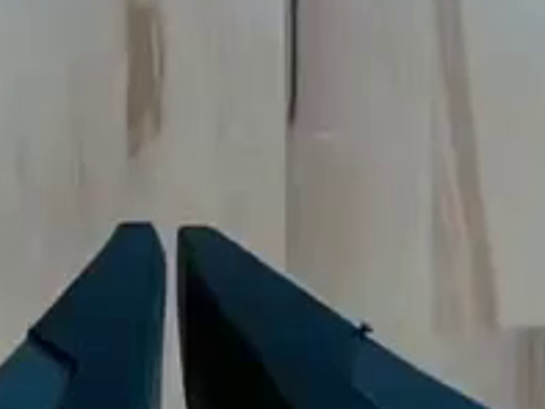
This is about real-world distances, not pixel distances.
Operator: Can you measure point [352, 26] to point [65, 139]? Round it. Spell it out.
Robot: nine centimetres
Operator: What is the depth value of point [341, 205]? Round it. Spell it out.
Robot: twenty-six centimetres
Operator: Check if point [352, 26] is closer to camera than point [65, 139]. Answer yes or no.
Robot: no
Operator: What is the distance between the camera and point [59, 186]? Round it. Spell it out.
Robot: twenty-two centimetres
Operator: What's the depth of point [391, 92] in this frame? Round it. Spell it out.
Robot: twenty-seven centimetres
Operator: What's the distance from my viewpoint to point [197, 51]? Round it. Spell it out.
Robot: twenty-four centimetres
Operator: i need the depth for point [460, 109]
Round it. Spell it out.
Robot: twenty-eight centimetres
